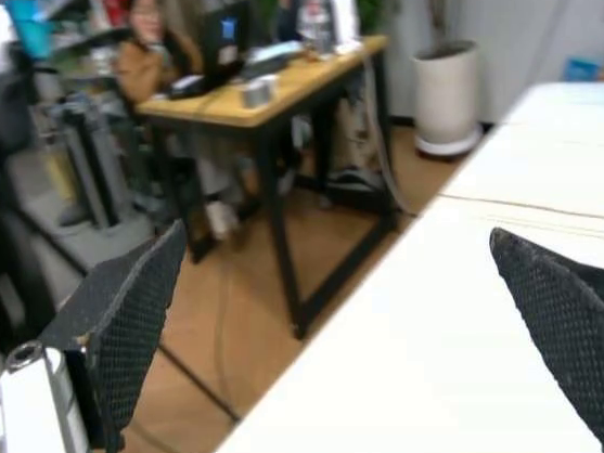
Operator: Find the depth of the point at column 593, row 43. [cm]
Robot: about 184.0 cm
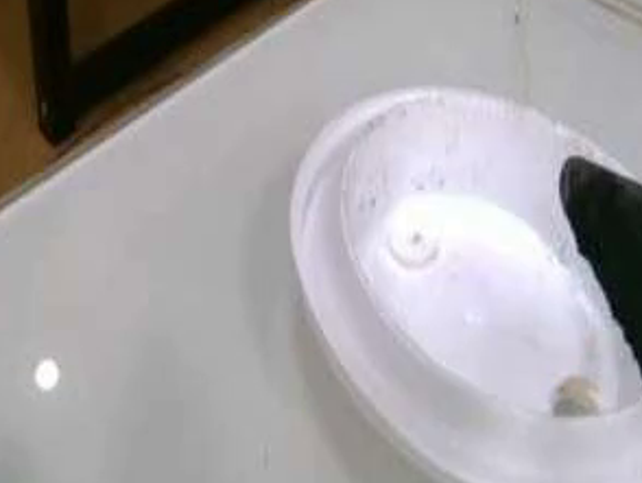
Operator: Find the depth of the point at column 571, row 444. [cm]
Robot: about 15.6 cm
